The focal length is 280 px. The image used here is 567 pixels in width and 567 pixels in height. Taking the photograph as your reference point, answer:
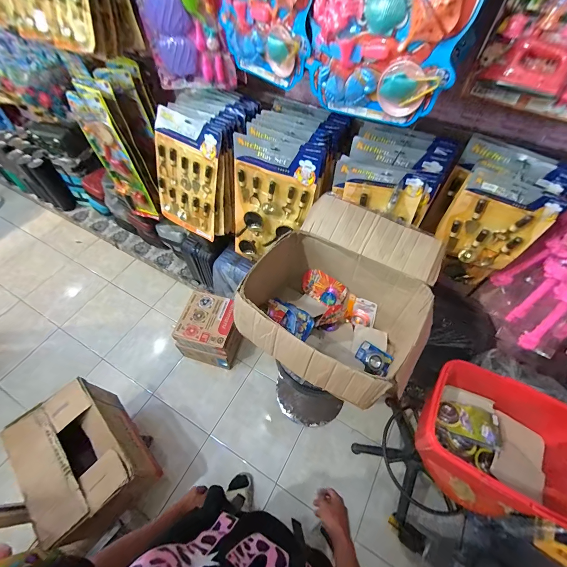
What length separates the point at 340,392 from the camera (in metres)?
0.711

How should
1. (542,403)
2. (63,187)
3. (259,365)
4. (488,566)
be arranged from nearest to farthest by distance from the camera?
(542,403) < (488,566) < (259,365) < (63,187)

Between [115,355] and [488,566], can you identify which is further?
[115,355]

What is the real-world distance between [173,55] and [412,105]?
0.731 metres

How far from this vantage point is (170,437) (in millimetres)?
1504

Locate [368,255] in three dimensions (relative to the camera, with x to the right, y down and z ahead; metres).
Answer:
(0.245, -0.081, 0.810)

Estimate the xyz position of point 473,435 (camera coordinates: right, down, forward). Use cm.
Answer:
(55.6, 44.6, 82.7)

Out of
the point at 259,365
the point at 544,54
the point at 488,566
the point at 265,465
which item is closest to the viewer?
the point at 544,54

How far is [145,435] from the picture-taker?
150.2 centimetres

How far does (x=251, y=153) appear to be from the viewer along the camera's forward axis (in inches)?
35.00

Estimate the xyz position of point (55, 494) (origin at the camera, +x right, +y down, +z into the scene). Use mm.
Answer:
(-775, 716, 958)

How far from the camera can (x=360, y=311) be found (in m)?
1.018

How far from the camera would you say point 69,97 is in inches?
45.43

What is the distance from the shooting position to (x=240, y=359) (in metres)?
1.717

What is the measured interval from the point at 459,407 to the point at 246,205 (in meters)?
0.979

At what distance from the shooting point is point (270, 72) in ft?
2.252

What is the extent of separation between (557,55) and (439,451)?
90.5 cm

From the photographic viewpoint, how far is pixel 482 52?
587 millimetres

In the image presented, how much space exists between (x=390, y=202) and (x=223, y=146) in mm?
568

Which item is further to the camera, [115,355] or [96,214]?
[96,214]

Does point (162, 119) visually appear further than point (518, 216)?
Yes

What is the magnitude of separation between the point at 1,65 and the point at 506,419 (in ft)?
7.811

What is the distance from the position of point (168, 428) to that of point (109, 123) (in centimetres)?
149.4
